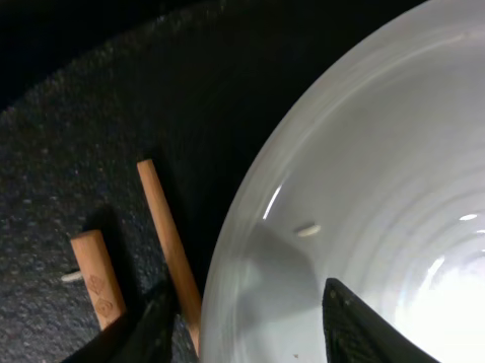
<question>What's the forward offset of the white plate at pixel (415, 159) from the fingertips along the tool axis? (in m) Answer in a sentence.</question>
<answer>The approach-axis offset between the TCP and the white plate at pixel (415, 159) is 0.021 m.</answer>
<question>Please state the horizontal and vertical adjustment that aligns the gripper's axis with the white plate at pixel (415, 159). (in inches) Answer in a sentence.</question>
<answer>The sideways and vertical offset from the gripper's axis to the white plate at pixel (415, 159) is 2.0 in right and 1.4 in up.</answer>
